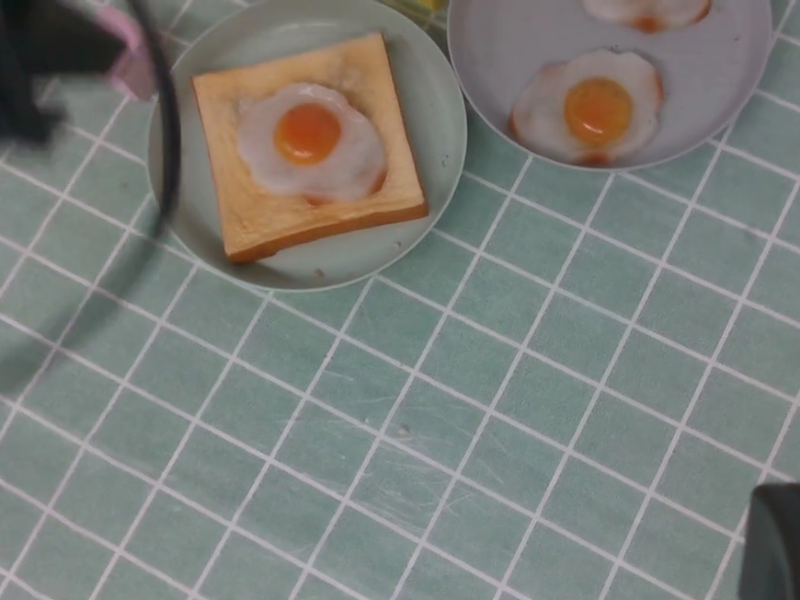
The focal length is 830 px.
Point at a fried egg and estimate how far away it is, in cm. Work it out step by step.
Position in the image: (589, 99)
Endpoints: (518, 99), (657, 114)
Apparent span = sqrt((657 - 518)^2 + (114 - 99)^2) = 140 px
True span ≈ 8.2 cm
Depth = focal length * true span / apparent span = 830 * 8.2 / 140 = 48.6 cm
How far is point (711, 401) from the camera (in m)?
0.456
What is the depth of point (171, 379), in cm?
48.0
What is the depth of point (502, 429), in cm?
46.1
